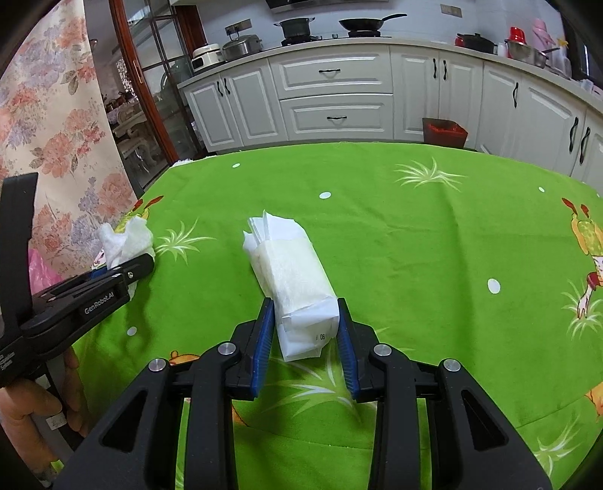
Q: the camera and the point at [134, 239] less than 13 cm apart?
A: no
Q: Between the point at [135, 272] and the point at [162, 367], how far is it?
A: 13.1 cm
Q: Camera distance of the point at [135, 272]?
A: 15.6 cm
